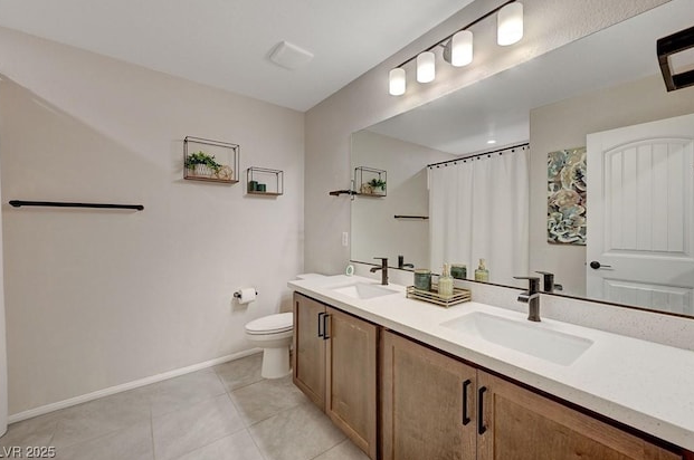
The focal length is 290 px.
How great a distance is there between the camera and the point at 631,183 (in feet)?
3.61

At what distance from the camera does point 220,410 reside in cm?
197

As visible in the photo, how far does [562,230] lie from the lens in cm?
129

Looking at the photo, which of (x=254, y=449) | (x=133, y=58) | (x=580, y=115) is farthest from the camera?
(x=133, y=58)

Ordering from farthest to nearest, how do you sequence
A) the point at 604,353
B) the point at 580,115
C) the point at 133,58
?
the point at 133,58 > the point at 580,115 > the point at 604,353

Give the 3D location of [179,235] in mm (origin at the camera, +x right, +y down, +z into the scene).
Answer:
(-1425, 43, 2456)

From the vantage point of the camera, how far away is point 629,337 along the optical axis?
42.1 inches

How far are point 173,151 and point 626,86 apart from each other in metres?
2.86

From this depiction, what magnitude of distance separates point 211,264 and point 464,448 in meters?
2.33

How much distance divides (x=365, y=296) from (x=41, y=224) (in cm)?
226

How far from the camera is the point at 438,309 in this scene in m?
1.45

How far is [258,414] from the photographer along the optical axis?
192 centimetres

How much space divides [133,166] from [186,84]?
84cm

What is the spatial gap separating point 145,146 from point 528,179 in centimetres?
269

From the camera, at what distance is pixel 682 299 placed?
1000 millimetres

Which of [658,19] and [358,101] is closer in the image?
[658,19]

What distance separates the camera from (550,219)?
4.40 ft

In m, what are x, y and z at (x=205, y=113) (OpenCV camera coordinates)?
(-1.26, -1.04, 2.55)

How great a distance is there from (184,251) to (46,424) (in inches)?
52.3

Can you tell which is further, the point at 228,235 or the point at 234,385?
the point at 228,235

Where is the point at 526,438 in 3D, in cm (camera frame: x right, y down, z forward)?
(54, 63, 86)

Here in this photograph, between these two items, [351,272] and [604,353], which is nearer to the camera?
[604,353]

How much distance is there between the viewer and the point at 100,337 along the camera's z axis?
2.14 metres
